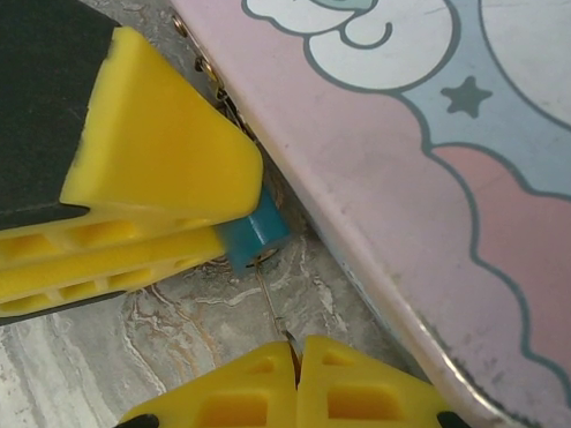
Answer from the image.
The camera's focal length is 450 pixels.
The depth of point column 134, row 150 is 7.4 cm.
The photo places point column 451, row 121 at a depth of 5.9 cm.
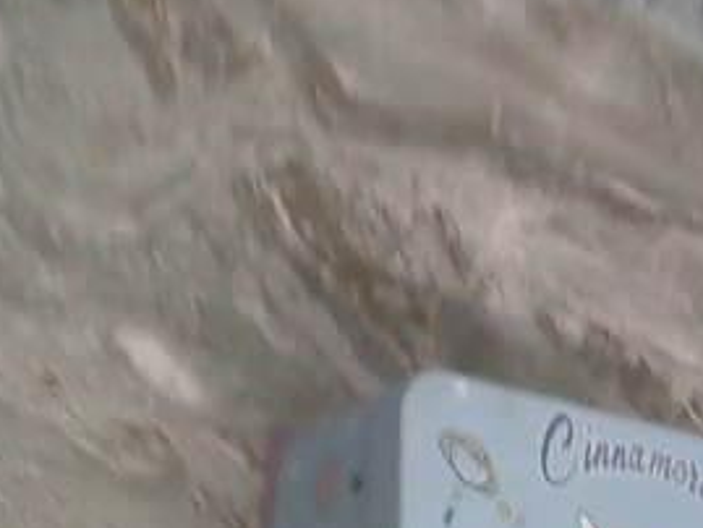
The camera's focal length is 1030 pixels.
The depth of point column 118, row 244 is 32.2 cm.
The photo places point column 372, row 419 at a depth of 27.8 cm.
